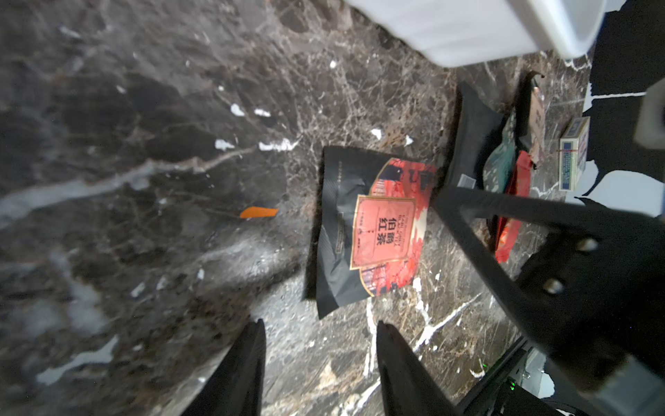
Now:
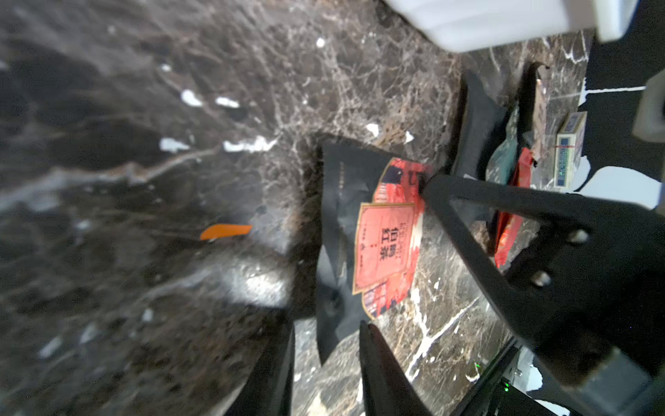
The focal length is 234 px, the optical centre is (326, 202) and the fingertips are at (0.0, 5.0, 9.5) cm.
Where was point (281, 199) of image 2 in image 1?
[300, 189]
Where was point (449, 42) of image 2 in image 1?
[442, 59]
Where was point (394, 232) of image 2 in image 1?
[392, 222]
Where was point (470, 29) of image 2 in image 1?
[457, 50]
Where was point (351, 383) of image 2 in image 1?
[358, 357]
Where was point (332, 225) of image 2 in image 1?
[331, 211]
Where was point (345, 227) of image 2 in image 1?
[343, 214]
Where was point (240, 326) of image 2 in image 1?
[267, 291]
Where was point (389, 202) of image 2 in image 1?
[387, 196]
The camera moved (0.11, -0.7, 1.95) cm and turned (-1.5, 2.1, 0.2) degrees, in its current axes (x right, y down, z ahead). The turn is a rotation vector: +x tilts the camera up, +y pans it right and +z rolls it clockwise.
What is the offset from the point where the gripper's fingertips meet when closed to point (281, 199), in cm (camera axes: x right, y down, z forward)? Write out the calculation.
Same point in image 1: (300, 189)
Lens distortion: small
Corrected for the turn = (300, 189) rotated by (1.5, -2.1, -0.2) degrees = (291, 183)
Disparity in y = 183 - 199 = -16 px
Pixels from centre = 183 - 202 = -19 px
Depth = (focal length * move down - pixels from centre * move ahead) / disparity = (234 * (-0.7) - (-19) * 1.95) / (-16) = (-163.8 - (-37.05)) / (-16) = -126.75 / (-16) = 7.9 cm
Right of the camera = (x - centre x) * depth / focal length = (281 - 326) * 7.9 / 234 = -1.5 cm
Down from the camera = (y - centre y) * depth / focal length = (199 - 202) * 7.9 / 234 = -0.1 cm
Offset = (right, down, depth) - fingertips = (-1.5, -0.1, 7.9) - (0.0, 5.0, 9.5) = (-1.5, -5.1, -1.6) cm
If I closed now, would that point be between the fingertips? no
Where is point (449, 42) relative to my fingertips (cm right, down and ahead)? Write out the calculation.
Same point in image 1: (442, 59)
Lens distortion: small
Corrected for the turn = (442, 59) rotated by (1.5, -2.1, -0.2) degrees = (433, 53)
Disparity in x = 433 - 449 = -16 px
Pixels from centre = 433 - 326 = 107 px
Depth = (focal length * move right - pixels from centre * move ahead) / disparity = (234 * 0.11 - 107 * 1.95) / (-16) = (25.74 - 208.65) / (-16) = -182.91 / (-16) = 11.4 cm
Right of the camera: about 6.1 cm
Down from the camera: about -7.3 cm
Offset = (right, down, depth) - fingertips = (6.1, -7.3, 11.4) - (0.0, 5.0, 9.5) = (6.1, -12.3, 1.9) cm
If I closed now, would that point be between the fingertips? no
